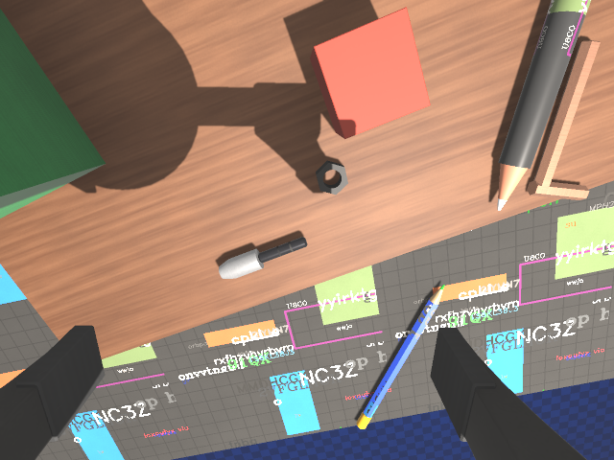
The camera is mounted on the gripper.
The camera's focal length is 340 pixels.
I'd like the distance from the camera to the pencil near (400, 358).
Maybe 24 centimetres.
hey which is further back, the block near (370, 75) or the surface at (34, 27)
The surface at (34, 27) is deeper.
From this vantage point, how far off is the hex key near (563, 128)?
The depth is 18 centimetres.
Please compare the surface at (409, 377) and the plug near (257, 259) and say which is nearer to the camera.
The plug near (257, 259), I think.
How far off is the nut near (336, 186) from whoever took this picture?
Its depth is about 19 centimetres.
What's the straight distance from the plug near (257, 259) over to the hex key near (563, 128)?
About 18 centimetres apart.
